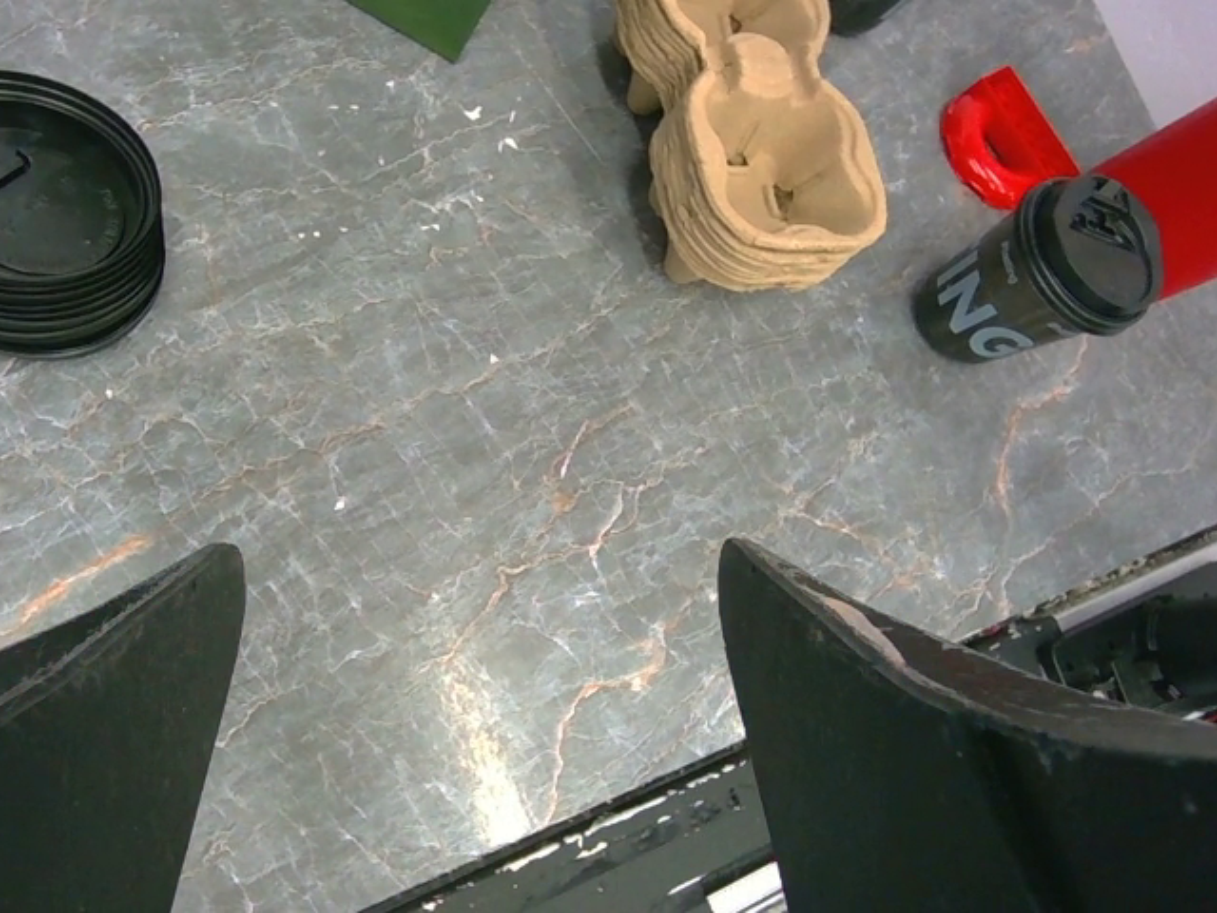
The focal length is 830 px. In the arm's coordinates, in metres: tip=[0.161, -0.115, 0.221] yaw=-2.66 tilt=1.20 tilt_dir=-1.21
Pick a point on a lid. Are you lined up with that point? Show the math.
Lid: at (1100, 248)
Spot straight below the gripper: (319, 648)
Gap right in the picture ≈ 0.376 m
Gap up in the picture ≈ 0.204 m
Picture right, in the arm's axes = (cos(yaw), sin(yaw)) = (cos(-2.66), sin(-2.66)) = (-0.886, -0.463)
Picture up, in the arm's axes = (-sin(yaw), cos(yaw)) = (0.463, -0.886)
Move = gap right × picture right + gap up × picture up = 0.376 × (-0.886, -0.463) + 0.204 × (0.463, -0.886) = (-0.239, -0.355) m
Target = tip + move = (0.161, -0.115) + (-0.239, -0.355) = (-0.078, -0.470) m
Length of the move = √((-0.239)² + (-0.355)²) = 0.428 m
Lined up (within 0.02 m)? 0.428 ≥ 0.02, so no
